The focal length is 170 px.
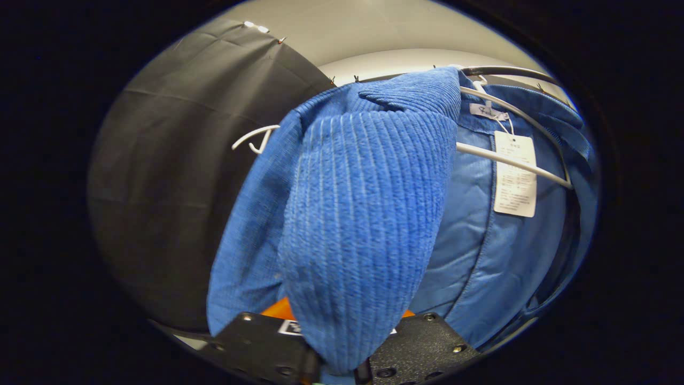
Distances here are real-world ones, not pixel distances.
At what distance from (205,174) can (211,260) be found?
32.7 centimetres

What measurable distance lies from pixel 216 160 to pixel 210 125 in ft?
0.456

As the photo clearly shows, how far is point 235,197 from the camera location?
509 mm

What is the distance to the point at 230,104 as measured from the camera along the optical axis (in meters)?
0.426

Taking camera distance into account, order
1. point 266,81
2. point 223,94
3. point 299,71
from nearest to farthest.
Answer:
point 223,94 → point 266,81 → point 299,71

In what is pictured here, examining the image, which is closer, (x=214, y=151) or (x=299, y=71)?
(x=214, y=151)

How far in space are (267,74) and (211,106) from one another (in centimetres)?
32.1

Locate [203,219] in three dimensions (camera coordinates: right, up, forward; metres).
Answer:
(-0.437, -0.088, 0.405)

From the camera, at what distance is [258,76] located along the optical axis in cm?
48.2

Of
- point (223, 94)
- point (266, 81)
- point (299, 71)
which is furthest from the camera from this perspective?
point (299, 71)

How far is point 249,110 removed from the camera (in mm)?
500

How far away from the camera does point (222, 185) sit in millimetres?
462

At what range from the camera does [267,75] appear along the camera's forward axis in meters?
0.514

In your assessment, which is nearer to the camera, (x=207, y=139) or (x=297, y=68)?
(x=207, y=139)

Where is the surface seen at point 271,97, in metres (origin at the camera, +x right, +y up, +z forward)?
(-0.296, 0.467, 0.566)

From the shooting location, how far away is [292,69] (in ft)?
2.004

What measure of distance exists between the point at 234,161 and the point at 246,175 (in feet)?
0.245

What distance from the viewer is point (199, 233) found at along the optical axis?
38.9cm

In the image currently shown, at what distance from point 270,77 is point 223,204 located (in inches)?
24.91

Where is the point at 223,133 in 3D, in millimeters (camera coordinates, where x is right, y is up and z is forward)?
(-394, 234, 437)

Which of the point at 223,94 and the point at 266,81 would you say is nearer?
the point at 223,94

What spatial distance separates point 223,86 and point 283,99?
299 millimetres

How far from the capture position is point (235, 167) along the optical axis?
19.63 inches
